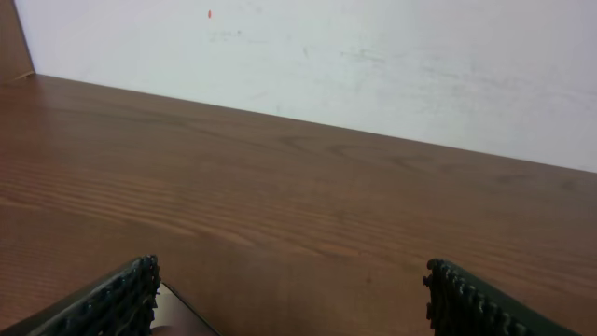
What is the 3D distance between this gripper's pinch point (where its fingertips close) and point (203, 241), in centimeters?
23.9

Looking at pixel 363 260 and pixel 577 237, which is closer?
pixel 363 260

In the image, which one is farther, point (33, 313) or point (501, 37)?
point (501, 37)

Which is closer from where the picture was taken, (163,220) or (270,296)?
(270,296)

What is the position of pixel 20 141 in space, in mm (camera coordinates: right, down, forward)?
(-373, -36, 399)

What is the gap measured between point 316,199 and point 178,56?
0.39m

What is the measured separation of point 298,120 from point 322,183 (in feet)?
0.71

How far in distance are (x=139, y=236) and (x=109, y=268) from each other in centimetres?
4.1

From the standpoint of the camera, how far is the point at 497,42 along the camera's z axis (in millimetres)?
525

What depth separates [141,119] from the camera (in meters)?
0.51

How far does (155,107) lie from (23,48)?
0.899ft

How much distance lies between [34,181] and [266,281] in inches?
11.46

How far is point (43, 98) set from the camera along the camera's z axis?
51.1 centimetres

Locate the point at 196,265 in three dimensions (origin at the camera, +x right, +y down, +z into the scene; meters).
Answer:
(-0.098, 0.091, 0.284)

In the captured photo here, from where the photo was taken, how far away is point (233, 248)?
1.011ft

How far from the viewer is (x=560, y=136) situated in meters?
0.61

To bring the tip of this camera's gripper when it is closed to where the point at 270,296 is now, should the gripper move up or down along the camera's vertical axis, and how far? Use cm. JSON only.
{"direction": "down", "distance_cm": 8.0}

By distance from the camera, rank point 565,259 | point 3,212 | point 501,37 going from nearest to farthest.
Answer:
point 3,212 → point 565,259 → point 501,37

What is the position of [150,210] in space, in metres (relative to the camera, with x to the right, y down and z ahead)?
(-0.166, 0.046, 0.334)

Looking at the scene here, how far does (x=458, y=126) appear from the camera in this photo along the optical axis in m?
0.61

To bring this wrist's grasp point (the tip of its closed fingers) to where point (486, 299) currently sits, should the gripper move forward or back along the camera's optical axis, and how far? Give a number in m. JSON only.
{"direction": "back", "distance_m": 0.027}

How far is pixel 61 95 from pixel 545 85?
88.1cm

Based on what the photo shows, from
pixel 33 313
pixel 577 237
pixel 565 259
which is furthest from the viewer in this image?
pixel 577 237

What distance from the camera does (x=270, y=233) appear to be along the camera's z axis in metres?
0.34

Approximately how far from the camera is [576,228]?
1.473 feet

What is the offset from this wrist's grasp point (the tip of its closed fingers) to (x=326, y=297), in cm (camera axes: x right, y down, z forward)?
(2.5, 8.4, 18.2)

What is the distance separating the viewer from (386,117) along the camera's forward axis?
0.60 m
